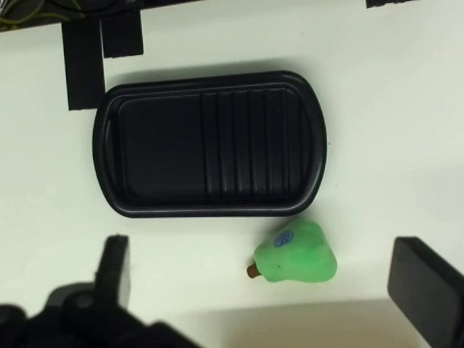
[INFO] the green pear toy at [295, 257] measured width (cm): 8
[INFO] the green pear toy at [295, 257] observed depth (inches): 20
